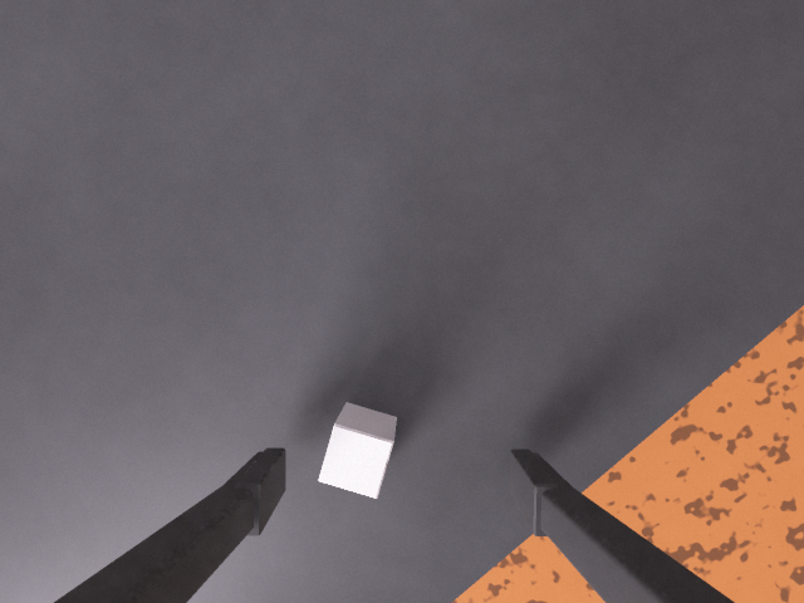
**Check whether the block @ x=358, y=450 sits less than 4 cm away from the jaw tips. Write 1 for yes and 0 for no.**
1

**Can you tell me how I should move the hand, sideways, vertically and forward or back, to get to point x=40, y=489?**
13.5 cm left, then 1.4 cm down, then 1.2 cm forward

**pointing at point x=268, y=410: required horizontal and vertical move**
4.7 cm left, then 1.7 cm up

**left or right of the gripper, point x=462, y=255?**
right

